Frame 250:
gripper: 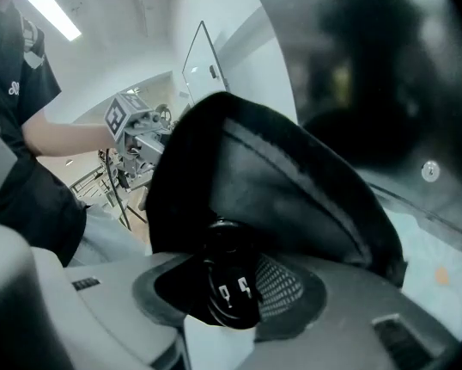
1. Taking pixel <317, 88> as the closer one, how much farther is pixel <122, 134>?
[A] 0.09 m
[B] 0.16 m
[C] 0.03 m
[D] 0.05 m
[D]
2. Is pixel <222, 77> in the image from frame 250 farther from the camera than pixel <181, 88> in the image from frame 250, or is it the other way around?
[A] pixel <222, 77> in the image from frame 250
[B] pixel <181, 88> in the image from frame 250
[B]
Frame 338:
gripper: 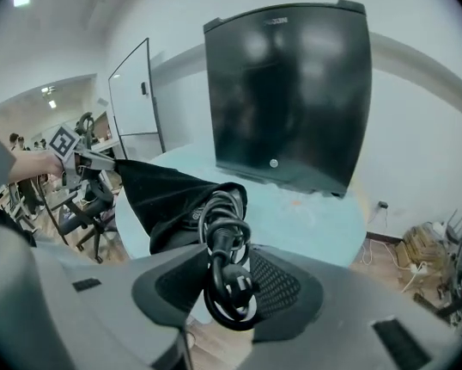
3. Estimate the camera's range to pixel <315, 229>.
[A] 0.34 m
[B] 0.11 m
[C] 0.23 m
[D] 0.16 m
[C]
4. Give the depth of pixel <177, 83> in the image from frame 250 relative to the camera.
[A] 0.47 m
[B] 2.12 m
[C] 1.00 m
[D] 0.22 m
[B]
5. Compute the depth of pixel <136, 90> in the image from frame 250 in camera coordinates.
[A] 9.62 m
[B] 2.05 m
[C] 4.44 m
[B]
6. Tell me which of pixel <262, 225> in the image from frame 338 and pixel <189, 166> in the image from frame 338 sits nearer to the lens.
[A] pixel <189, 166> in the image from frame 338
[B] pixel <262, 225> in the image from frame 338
[B]
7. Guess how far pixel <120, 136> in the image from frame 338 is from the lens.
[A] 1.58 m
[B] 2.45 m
[A]
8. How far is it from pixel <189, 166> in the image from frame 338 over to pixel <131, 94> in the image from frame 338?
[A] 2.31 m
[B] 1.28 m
[B]
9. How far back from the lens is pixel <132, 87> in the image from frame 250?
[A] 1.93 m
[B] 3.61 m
[A]
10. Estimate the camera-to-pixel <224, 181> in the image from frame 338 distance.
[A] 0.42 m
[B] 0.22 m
[A]
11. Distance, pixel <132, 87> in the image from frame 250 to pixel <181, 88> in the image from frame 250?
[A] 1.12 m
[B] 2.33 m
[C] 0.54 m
[A]
